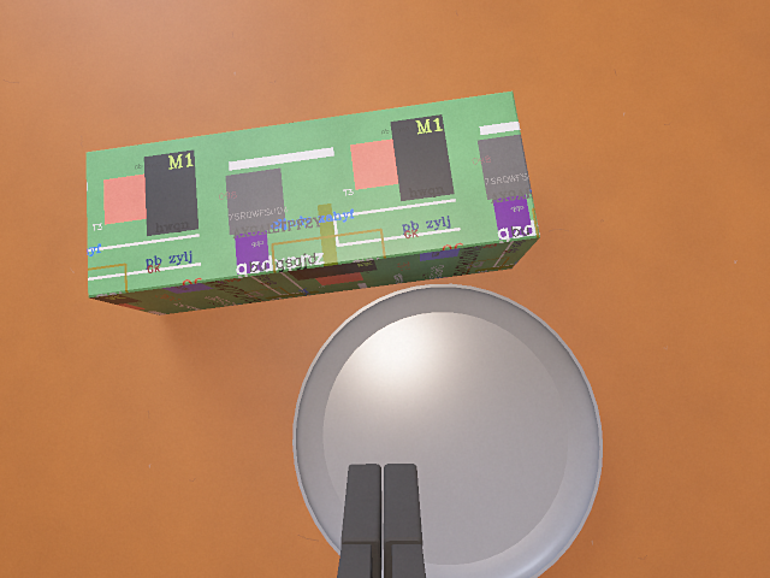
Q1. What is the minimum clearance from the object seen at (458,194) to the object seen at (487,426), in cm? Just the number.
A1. 0.4

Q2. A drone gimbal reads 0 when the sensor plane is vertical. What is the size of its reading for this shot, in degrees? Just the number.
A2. 79

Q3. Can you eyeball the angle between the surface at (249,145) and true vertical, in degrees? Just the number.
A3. 90

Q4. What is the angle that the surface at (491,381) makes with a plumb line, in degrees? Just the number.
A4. 90

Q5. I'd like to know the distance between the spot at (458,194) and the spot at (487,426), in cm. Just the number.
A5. 10.8

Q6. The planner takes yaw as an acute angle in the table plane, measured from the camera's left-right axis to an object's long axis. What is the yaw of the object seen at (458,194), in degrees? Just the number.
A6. 7

